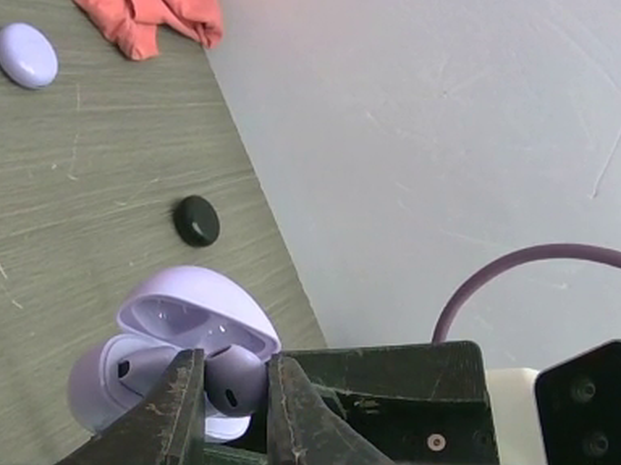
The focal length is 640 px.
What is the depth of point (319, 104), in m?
0.725
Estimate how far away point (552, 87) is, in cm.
60.7
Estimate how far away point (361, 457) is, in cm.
8.7
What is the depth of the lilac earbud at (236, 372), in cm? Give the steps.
True size ≈ 1.7 cm
Opposite edges: (236, 346), (236, 415)
Size in pixels = 415 - 346 = 69 px
Depth = focal length · true size / size in pixels = 640 · 1.7 / 69 = 15.8 cm
